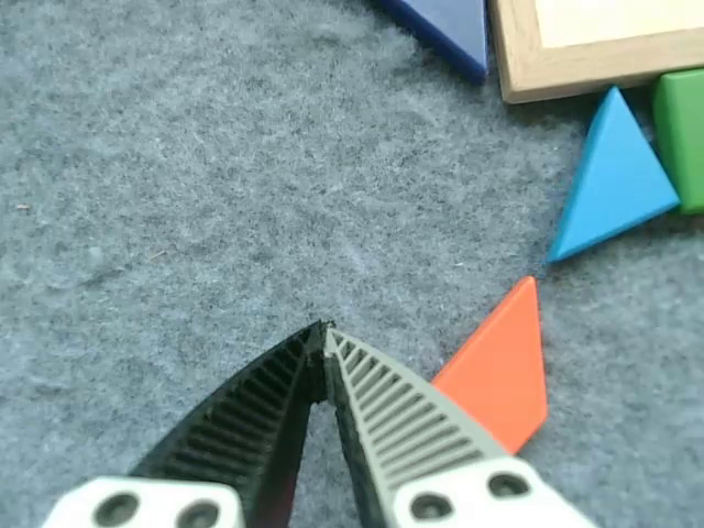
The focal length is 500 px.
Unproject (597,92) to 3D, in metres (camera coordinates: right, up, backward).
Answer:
(0.065, 0.045, -0.131)

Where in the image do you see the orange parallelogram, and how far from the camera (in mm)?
(505,369), 120 mm

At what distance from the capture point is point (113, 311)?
13.6cm

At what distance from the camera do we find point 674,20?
12.8 centimetres

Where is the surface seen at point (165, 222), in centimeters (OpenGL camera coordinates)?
(-5.1, 1.2, -13.7)

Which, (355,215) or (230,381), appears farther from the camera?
(355,215)

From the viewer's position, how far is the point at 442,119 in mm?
134

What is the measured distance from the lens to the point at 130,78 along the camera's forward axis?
5.53 inches

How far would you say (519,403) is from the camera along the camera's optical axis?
0.119m

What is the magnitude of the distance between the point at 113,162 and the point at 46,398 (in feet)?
0.220

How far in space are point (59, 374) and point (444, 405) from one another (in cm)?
10.6

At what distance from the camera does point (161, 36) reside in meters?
0.141

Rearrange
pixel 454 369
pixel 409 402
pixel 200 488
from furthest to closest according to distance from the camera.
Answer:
pixel 454 369 > pixel 409 402 > pixel 200 488

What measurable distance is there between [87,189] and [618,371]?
15.0cm

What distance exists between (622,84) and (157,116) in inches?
4.85

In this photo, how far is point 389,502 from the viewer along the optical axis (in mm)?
72

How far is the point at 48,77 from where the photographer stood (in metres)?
0.142

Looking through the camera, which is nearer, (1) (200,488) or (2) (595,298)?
(1) (200,488)
